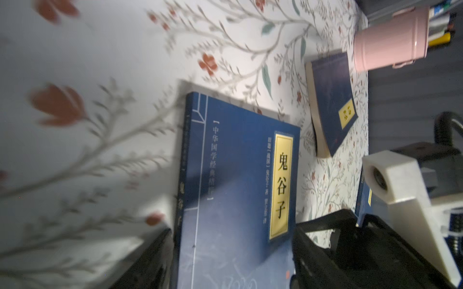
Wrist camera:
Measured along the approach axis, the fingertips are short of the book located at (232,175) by 2.9 centimetres.
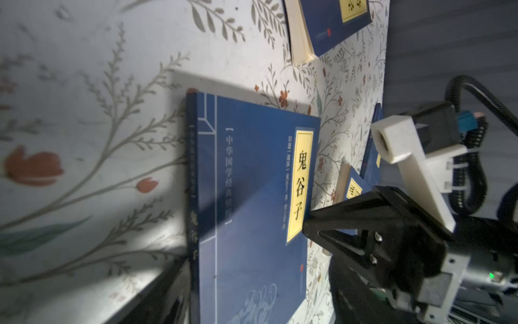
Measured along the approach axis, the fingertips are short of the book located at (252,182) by 2.9 centimetres.
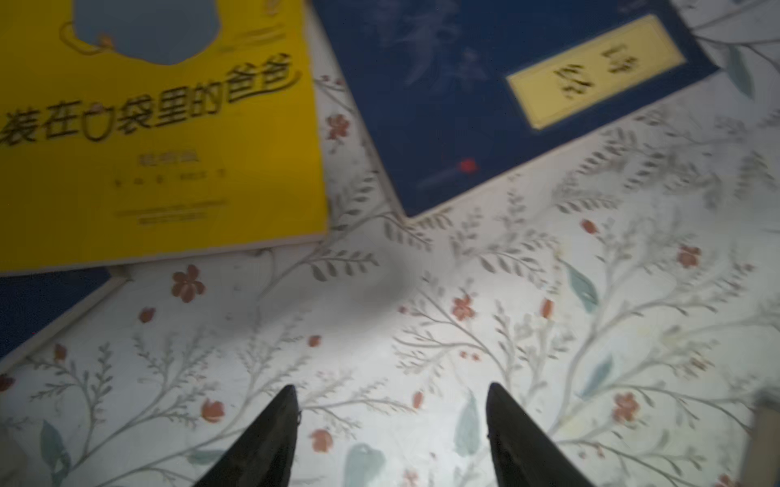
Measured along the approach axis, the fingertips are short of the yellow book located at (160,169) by 6.0 centimetres.
